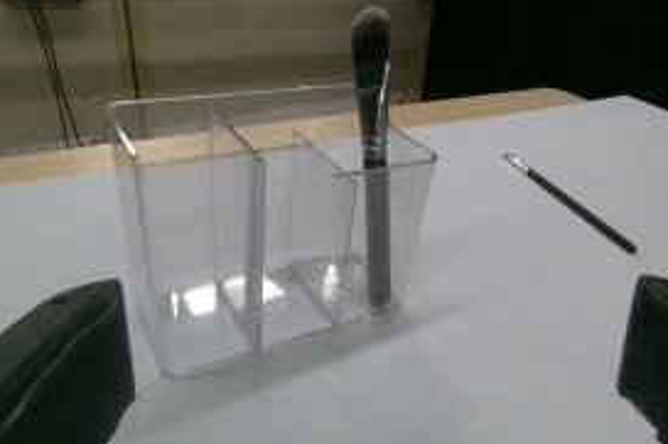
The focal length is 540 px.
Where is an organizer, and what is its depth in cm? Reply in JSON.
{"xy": [261, 217], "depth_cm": 20.1}
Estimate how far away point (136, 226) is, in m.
0.20
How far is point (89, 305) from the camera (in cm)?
8.1
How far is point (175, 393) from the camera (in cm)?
22.3
